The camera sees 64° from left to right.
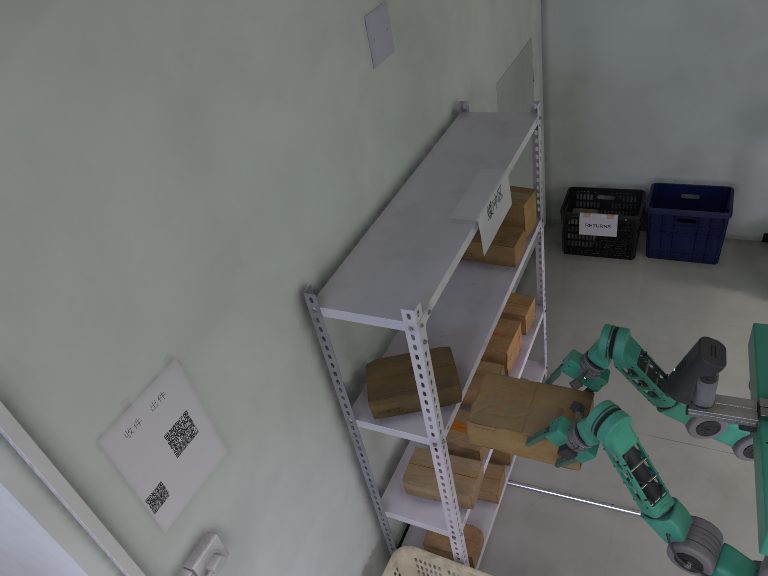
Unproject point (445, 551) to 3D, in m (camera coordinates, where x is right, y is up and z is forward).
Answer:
(0.228, -0.978, 2.277)

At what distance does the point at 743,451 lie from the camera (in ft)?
5.385

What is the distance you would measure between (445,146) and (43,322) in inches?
59.94

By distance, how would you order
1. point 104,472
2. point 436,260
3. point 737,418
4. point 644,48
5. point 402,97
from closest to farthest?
point 104,472 → point 737,418 → point 436,260 → point 402,97 → point 644,48

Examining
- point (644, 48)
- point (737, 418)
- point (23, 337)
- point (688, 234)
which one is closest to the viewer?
point (23, 337)

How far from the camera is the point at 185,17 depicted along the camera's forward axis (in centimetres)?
112.0

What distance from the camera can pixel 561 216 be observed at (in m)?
3.668

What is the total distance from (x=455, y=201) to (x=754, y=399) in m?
0.932

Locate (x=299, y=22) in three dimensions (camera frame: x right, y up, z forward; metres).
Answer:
(-0.196, 0.617, 1.425)

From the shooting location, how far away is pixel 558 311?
341.6cm

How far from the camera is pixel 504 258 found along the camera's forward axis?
7.418 ft

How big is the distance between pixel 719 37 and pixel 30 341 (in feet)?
10.847

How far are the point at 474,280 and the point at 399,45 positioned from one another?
85.4 centimetres

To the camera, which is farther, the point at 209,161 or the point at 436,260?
the point at 436,260

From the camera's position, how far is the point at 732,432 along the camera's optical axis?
1.619 m

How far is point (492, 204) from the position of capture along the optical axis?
1.843 meters

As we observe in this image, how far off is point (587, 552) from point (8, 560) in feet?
6.315

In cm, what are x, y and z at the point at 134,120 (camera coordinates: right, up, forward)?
(-42.7, 28.7, 105.0)

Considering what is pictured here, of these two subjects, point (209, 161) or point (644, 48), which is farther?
point (644, 48)

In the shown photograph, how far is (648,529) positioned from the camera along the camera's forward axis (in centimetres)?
236.8

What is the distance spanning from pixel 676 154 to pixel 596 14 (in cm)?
90.7

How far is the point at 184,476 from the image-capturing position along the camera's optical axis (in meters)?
1.275

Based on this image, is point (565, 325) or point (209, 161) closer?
point (209, 161)
